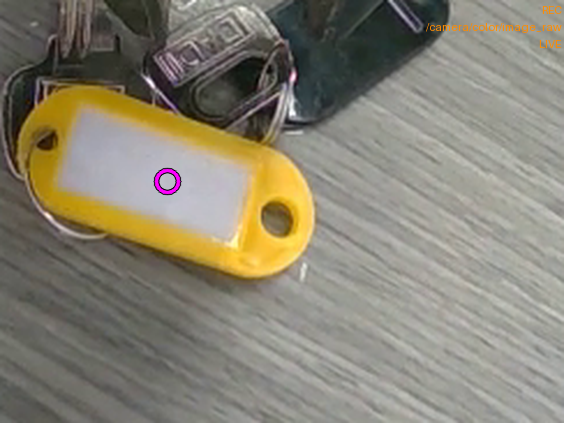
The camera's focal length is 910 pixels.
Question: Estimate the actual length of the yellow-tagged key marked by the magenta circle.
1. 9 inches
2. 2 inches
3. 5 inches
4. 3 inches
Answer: 2

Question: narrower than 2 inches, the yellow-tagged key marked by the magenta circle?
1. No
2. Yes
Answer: 2

